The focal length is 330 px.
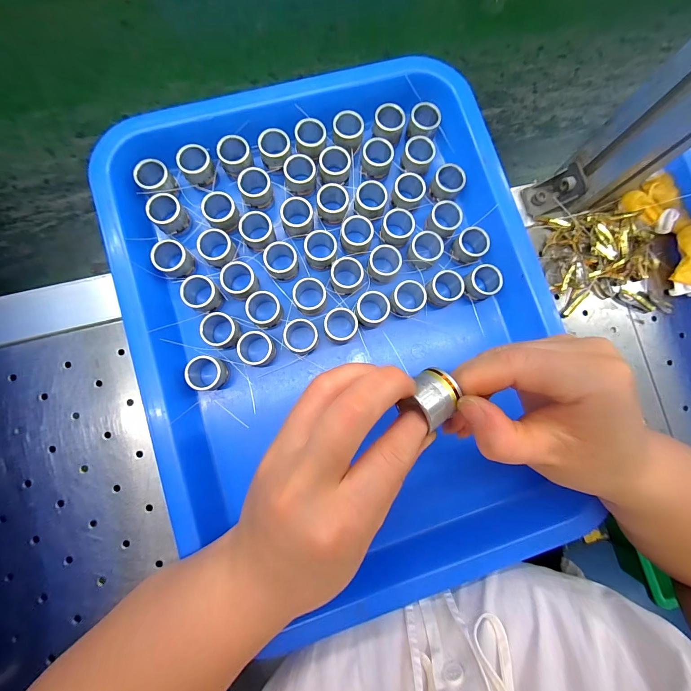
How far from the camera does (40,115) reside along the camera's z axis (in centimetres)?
28.0

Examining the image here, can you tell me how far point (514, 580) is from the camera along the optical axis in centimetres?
21.9

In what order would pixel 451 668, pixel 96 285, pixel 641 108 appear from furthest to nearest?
pixel 96 285, pixel 641 108, pixel 451 668

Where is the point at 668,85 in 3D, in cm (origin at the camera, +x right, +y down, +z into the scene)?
(19.4, -15.6, 19.7)

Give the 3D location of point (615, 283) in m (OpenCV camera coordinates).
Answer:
(0.235, -0.054, 0.286)

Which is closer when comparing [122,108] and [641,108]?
[641,108]

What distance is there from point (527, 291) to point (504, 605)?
0.694 ft

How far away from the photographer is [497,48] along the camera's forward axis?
322 mm

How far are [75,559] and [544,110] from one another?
1.789 feet

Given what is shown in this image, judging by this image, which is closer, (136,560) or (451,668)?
(451,668)

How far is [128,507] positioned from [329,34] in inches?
17.49

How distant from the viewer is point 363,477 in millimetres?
127

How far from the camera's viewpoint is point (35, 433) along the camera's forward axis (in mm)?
241

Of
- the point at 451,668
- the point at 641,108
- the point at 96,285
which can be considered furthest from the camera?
the point at 96,285

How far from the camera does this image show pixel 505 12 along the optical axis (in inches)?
13.01

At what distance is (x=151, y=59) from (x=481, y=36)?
1.031 feet

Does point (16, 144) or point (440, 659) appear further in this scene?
point (16, 144)

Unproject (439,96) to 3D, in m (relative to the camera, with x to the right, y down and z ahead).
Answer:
(0.076, -0.202, 0.266)

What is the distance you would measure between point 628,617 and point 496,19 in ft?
1.682

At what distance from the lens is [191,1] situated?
311 mm

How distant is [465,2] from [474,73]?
87 mm

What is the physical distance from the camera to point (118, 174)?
0.236m

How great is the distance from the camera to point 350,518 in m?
0.120
